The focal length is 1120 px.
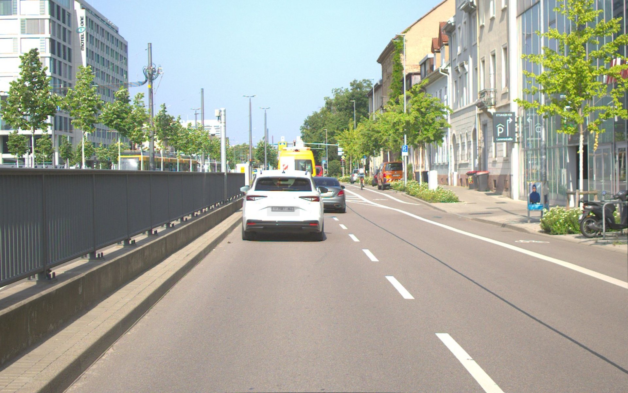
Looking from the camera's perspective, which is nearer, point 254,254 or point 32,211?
point 32,211

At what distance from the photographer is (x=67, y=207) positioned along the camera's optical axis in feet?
34.8

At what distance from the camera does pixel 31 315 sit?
8401mm

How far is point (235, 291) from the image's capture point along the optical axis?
14.2m

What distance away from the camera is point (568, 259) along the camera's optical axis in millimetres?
20046

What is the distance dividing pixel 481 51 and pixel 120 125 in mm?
24263

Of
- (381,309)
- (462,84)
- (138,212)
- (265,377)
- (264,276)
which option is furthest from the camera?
(462,84)

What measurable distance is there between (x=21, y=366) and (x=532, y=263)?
12.8m

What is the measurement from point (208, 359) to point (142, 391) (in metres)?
1.36

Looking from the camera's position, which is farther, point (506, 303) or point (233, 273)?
point (233, 273)

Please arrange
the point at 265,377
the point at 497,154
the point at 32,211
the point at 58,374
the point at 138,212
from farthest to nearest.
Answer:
the point at 497,154
the point at 138,212
the point at 32,211
the point at 265,377
the point at 58,374

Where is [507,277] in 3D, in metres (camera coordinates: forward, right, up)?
(16.60, 2.89, -1.25)

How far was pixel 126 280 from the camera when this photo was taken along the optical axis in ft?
42.0

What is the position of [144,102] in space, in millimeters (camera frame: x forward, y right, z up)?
(69247, -10342, 5554)

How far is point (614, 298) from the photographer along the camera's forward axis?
14.1m

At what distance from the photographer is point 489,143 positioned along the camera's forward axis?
66817mm

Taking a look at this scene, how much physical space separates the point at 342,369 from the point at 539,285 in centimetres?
749

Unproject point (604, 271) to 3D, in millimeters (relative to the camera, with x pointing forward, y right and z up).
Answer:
(17758, 4636, -1238)

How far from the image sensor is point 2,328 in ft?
24.9

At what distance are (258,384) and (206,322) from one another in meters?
3.29

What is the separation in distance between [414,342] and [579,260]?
1072cm

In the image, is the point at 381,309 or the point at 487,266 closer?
the point at 381,309

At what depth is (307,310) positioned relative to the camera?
12.3m
